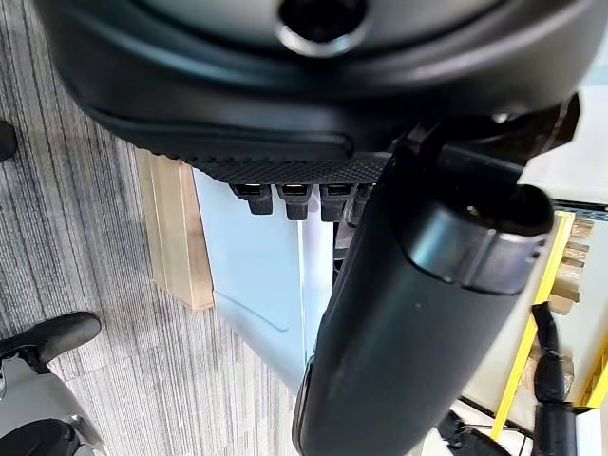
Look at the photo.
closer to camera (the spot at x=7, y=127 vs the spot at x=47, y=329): The spot at x=7, y=127.
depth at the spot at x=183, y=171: 44.8 centimetres.
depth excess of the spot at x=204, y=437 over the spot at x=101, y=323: 24.0 centimetres.
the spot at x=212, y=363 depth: 76.1 centimetres.
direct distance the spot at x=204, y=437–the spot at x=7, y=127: 82.5 centimetres.
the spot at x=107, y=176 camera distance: 51.2 centimetres.
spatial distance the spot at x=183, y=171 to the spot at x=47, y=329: 36.9 centimetres.
